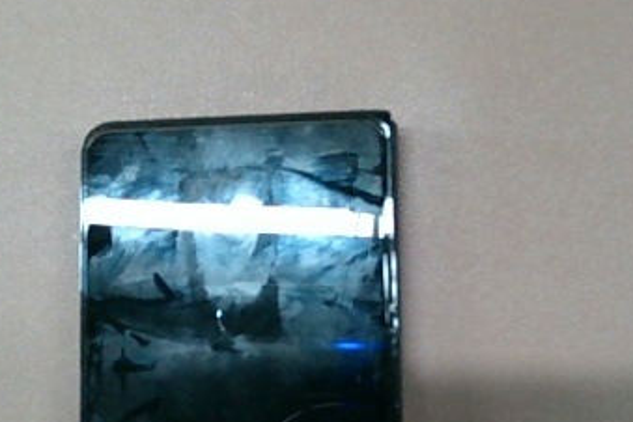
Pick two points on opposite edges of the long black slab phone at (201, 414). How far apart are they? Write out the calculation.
Real size ≈ 7.2 cm
Edges: (81, 414), (400, 414)
Size in the image = 400 - 81 = 319 px
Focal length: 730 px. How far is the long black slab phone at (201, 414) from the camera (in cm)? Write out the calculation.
Depth = focal length × real size / size in the image = 730 × 7.2 / 319 = 16.5 cm
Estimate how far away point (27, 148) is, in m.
0.180
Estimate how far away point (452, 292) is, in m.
0.168
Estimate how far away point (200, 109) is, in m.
0.176
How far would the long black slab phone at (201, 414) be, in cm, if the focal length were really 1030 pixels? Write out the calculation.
Depth = focal length × real size / size in the image = 1030 × 7.2 / 319 = 23.2 cm
